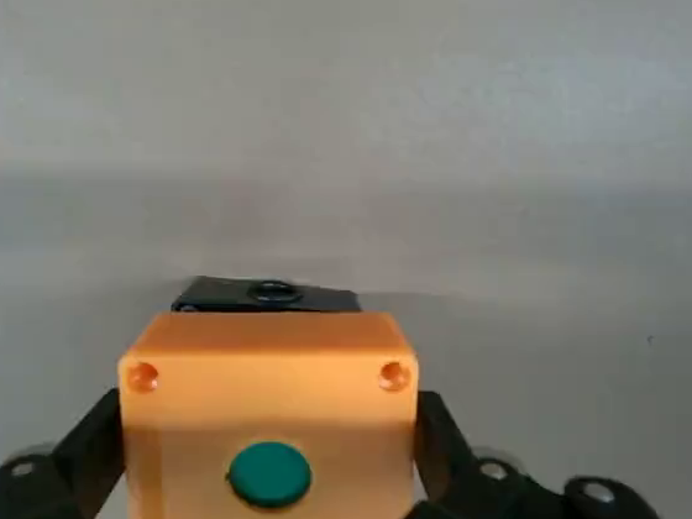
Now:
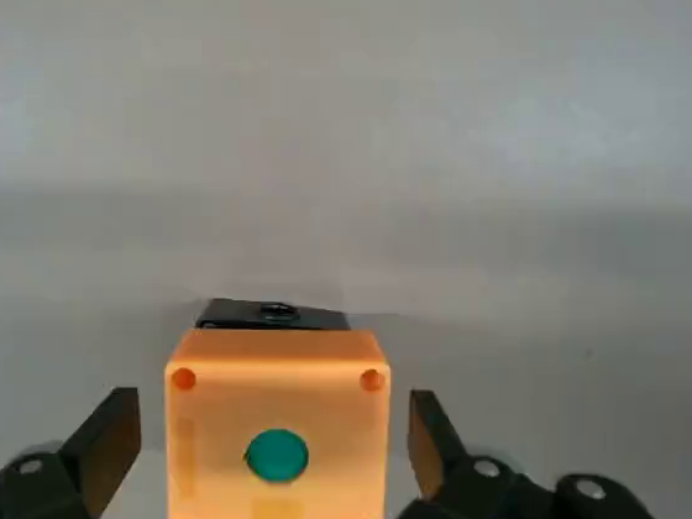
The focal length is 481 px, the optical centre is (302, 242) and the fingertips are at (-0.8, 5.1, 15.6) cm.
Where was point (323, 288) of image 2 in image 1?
[327, 266]
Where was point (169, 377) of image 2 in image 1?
[126, 374]
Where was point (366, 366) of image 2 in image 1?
[385, 358]
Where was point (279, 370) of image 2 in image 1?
[268, 365]
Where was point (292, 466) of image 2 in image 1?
[291, 488]
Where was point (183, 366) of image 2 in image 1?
[143, 360]
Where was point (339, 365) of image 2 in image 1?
[348, 357]
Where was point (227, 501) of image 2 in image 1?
out of view
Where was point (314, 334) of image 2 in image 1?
[315, 317]
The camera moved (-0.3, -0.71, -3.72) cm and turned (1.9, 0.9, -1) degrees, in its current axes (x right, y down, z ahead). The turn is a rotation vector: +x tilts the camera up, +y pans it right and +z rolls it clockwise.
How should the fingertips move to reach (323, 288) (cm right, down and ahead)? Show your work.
Same point in image 1: (327, 266)
Lens distortion: small
Corrected for the turn = (327, 266) rotated by (-1.9, -0.9, 1) degrees = (319, 282)
Parallax in y = 282 - 288 = -6 px, too small to triangulate
Depth by eye: about 24.0 cm
Right of the camera = (x - centre x) * depth / focal length = (323 - 302) * 24.0 / 481 = 1.0 cm
Down from the camera = (y - centre y) * depth / focal length = (288 - 242) * 24.0 / 481 = 2.3 cm
Offset = (right, down, depth) - fingertips = (1.0, 2.3, 24.0) - (-0.8, 5.1, 15.6) = (1.8, -2.8, 8.4) cm
Between the fingers? no
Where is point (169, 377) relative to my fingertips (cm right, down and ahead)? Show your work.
Same point in image 1: (126, 374)
Lens distortion: small
Corrected for the turn = (126, 374) rotated by (-1.9, -0.9, 1) degrees = (113, 389)
Parallax in x = 113 - 169 = -56 px
Pixels from centre = 113 - 302 = -189 px
Depth = (focal length * move right - pixels from centre * move ahead) / parallax = (481 * (-0.3) - (-189) * (-3.72)) / (-56) = (-144.3 - 703.08) / (-56) = -847.38 / (-56) = 15.1 cm
Right of the camera = (x - centre x) * depth / focal length = (169 - 302) * 15.1 / 481 = -4.2 cm
Down from the camera = (y - centre y) * depth / focal length = (377 - 242) * 15.1 / 481 = 4.2 cm
Offset = (right, down, depth) - fingertips = (-4.2, 4.2, 15.1) - (-0.8, 5.1, 15.6) = (-3.4, -0.9, -0.5) cm
Between the fingers? maybe
